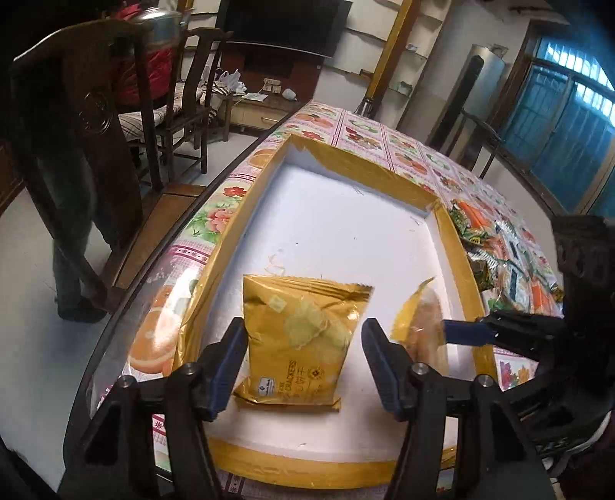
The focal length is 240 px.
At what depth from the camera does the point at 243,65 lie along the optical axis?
68.37 inches

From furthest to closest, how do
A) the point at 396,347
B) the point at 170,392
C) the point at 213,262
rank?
1. the point at 213,262
2. the point at 396,347
3. the point at 170,392

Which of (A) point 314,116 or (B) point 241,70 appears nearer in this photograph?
(A) point 314,116

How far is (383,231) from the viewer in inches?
10.17

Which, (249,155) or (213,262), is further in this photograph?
(249,155)

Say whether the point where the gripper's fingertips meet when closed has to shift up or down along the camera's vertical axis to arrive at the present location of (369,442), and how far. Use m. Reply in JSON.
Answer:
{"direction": "down", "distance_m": 0.083}

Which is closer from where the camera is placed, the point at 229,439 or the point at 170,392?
the point at 170,392

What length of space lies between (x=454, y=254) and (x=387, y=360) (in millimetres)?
209

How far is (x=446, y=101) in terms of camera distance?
5.203 feet

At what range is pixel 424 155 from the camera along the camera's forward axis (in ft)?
1.815

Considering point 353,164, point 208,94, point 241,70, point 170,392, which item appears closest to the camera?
point 170,392

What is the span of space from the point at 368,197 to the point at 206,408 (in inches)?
11.44

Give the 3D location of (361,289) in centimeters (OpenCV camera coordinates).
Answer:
(2.8, 1.4, 11.5)

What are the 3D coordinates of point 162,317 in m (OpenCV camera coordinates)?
(-0.093, 0.037, 0.132)

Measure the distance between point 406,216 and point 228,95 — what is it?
1.877 metres

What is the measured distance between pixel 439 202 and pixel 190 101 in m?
1.220

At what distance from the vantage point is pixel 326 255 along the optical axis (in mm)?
209

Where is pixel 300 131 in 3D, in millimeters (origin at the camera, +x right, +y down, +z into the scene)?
(-7, -229, 379)

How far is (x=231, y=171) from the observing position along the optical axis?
264 millimetres

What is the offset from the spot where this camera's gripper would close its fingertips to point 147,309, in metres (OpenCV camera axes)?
(-0.106, -0.002, 0.002)

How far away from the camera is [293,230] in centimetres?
21.5

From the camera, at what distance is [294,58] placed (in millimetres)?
1667

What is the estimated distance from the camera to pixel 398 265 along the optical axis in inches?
9.06

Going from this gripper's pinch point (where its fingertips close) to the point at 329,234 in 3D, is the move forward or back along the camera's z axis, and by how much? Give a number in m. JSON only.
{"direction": "forward", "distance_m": 0.096}

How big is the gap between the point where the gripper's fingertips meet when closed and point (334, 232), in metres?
0.123

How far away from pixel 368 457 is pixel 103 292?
486mm
